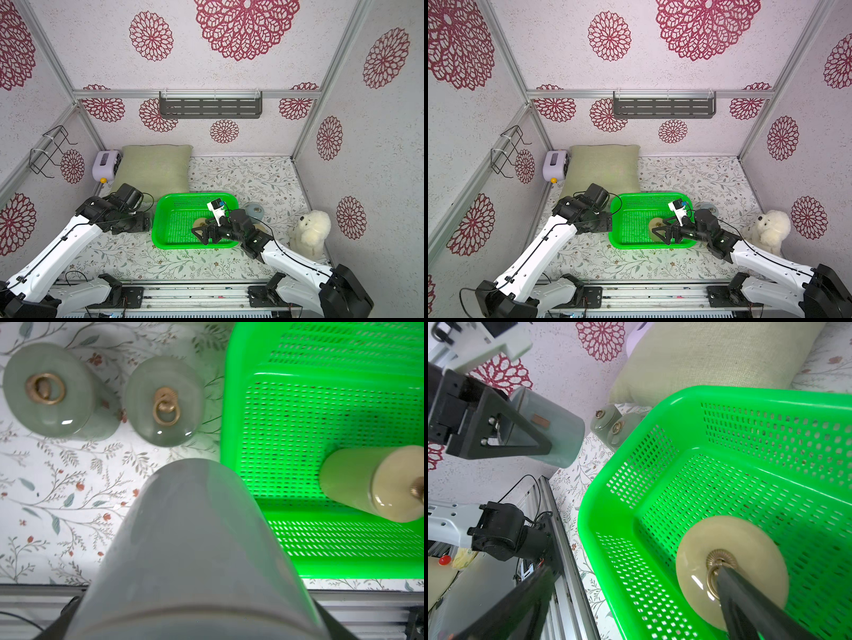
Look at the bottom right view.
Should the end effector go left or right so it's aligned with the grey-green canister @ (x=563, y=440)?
Looks like left.
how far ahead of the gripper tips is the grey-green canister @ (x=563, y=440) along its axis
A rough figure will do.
15 cm along the approach axis.
